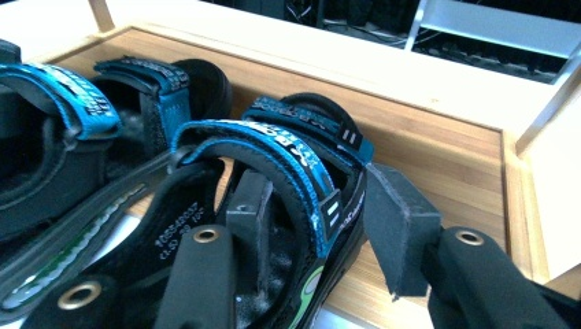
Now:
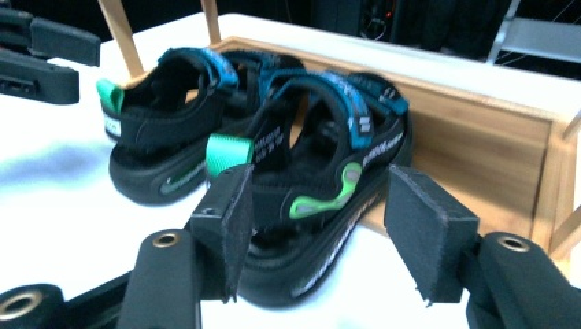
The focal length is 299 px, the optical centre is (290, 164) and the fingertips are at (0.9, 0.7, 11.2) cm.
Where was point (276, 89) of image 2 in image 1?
[187, 151]
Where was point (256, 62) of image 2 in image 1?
[151, 83]
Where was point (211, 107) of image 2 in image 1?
[79, 165]
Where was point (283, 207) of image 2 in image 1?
out of view
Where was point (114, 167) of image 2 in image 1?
out of view
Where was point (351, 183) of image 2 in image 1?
[311, 292]
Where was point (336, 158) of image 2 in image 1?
[295, 276]
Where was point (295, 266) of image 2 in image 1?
out of view
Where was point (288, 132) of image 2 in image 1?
[211, 199]
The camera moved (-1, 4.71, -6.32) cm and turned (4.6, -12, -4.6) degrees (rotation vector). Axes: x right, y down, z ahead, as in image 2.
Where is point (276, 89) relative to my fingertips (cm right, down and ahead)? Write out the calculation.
In image 1: (187, 151)
Lens distortion: small
Corrected for the turn = (187, 151) rotated by (-4.6, 12, 4.6) degrees = (254, 170)
Parallax in y = 170 - 89 = 81 px
Pixels from centre = 170 - 164 = 6 px
Depth = (focal length * move down - pixels from centre * move ahead) / parallax = (299 * 4.71 - 6 * (-6.32)) / 81 = (1408.29 - (-37.92)) / 81 = 1446.21 / 81 = 17.9 cm
Right of the camera = (x - centre x) * depth / focal length = (276 - 290) * 17.9 / 299 = -0.8 cm
Down from the camera = (y - centre y) * depth / focal length = (89 - 164) * 17.9 / 299 = -4.5 cm
From the fingertips = (right, down, depth) - fingertips = (-0.8, -4.5, 17.9) - (0.9, 0.7, 11.2) = (-1.7, -5.2, 6.7) cm
If I closed now, would that point be between the fingertips? no
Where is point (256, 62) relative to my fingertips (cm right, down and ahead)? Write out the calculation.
In image 1: (151, 83)
Lens distortion: small
Corrected for the turn = (151, 83) rotated by (-4.6, 12, 4.6) degrees = (228, 105)
Parallax in y = 105 - 62 = 43 px
Pixels from centre = 105 - 164 = -59 px
Depth = (focal length * move down - pixels from centre * move ahead) / parallax = (299 * 4.71 - (-59) * (-6.32)) / 43 = (1408.29 - 372.88) / 43 = 1035.41 / 43 = 24.1 cm
Right of the camera = (x - centre x) * depth / focal length = (256 - 290) * 24.1 / 299 = -2.7 cm
Down from the camera = (y - centre y) * depth / focal length = (62 - 164) * 24.1 / 299 = -8.2 cm
From the fingertips = (right, down, depth) - fingertips = (-2.7, -8.2, 24.1) - (0.9, 0.7, 11.2) = (-3.6, -8.9, 12.9) cm
If I closed now, would that point be between the fingertips? no
